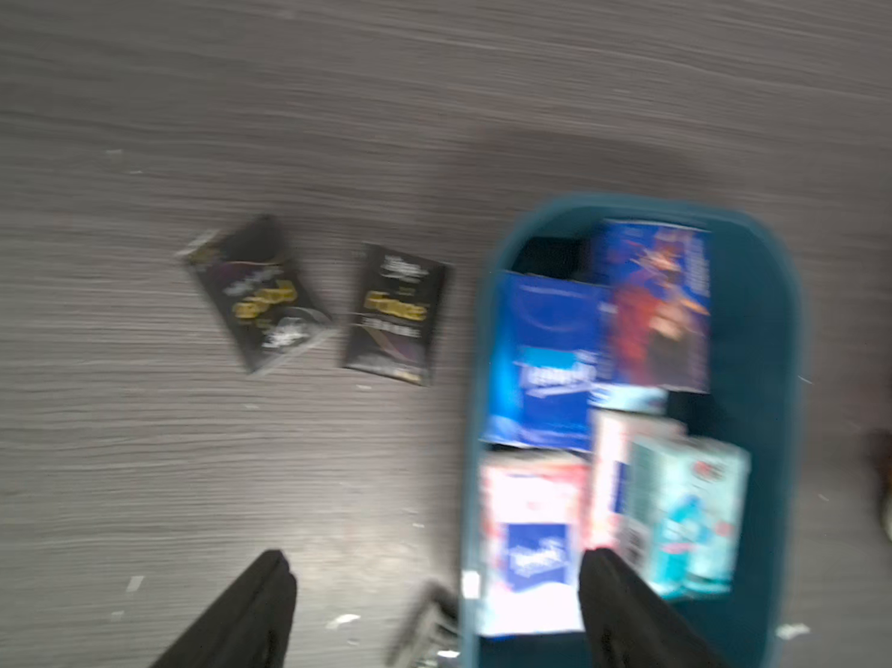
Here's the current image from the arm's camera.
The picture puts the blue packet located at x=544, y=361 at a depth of 18.0 cm.
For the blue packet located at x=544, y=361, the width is 4.9 cm.
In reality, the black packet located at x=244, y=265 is 4.4 cm wide.
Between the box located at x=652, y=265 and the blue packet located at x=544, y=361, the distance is 6.7 cm.
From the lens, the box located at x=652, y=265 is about 18.8 cm away.
